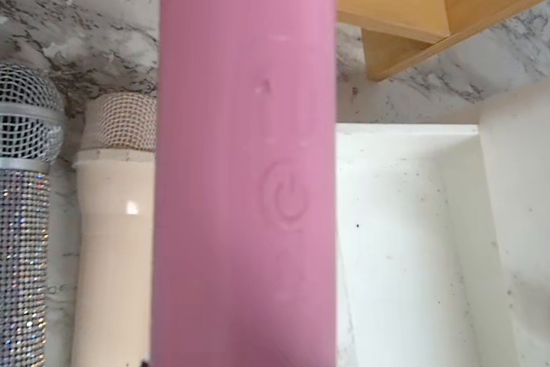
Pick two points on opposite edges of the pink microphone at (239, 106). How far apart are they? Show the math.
Actual span ≈ 2.9 cm
Opposite edges: (158, 106), (335, 106)
Span in the image = 335 - 158 = 177 px
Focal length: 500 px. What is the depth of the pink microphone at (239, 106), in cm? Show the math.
Distance from the camera = focal length × actual span / span in the image = 500 × 2.9 / 177 = 8.2 cm
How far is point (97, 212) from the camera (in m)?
0.229
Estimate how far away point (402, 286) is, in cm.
34.0
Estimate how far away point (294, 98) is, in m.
0.079
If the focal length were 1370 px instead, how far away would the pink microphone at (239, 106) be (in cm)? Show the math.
Distance from the camera = focal length × actual span / span in the image = 1370 × 2.9 / 177 = 22.4 cm
